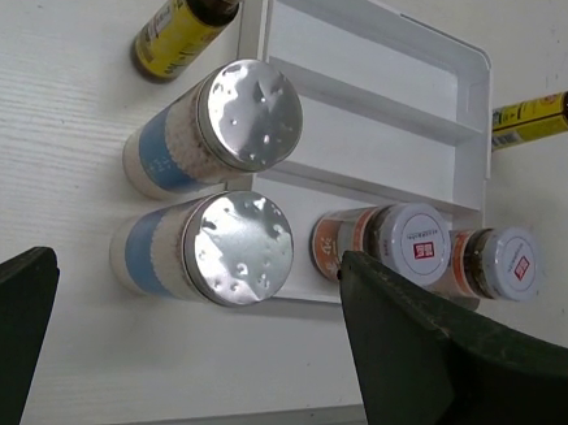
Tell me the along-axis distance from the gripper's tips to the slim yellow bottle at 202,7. Looking down the gripper's axis, the fingertips are behind the slim yellow bottle at 202,7 by 0.199 meters.
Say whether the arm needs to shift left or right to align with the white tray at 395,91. To grasp the white tray, the jaws have to slide right.
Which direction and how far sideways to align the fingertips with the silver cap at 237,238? Centering the tool tip on the silver cap at 237,238 calls for a sideways translation of 0.016 meters right.
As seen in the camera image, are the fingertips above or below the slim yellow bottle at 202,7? In the camera image, the fingertips are below the slim yellow bottle at 202,7.
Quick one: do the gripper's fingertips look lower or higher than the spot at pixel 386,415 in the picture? In the picture, the gripper's fingertips appear higher than the spot at pixel 386,415.
